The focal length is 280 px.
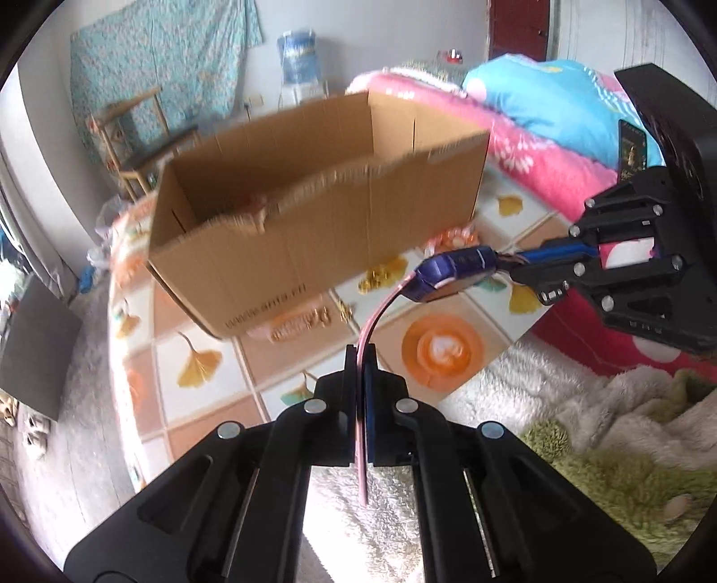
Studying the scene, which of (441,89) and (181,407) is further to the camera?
(441,89)

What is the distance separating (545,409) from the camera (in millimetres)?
184

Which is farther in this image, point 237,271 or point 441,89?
point 441,89

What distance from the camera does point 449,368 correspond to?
19.9 centimetres

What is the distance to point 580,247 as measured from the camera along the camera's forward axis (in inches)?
4.84

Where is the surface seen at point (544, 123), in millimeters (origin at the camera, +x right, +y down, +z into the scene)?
(366, -322, 385)

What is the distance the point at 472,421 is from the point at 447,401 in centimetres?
3.9

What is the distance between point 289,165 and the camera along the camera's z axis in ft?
1.239

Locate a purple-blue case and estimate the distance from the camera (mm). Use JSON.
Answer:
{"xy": [451, 268], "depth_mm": 120}

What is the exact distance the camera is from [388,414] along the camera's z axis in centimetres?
7.7

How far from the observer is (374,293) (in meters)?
0.252

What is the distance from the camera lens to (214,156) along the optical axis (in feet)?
1.009

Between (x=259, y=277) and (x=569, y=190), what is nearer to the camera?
(x=259, y=277)

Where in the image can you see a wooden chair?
(134, 129)

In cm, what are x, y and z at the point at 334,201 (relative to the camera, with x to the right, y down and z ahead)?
(-1.8, -5.7, 18.1)

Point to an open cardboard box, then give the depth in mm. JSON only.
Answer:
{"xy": [314, 232], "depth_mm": 193}

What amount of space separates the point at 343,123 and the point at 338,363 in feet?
1.129

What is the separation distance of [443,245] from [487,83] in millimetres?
454

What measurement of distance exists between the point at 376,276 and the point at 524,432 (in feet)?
0.665

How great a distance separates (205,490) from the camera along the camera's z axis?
0.136 feet
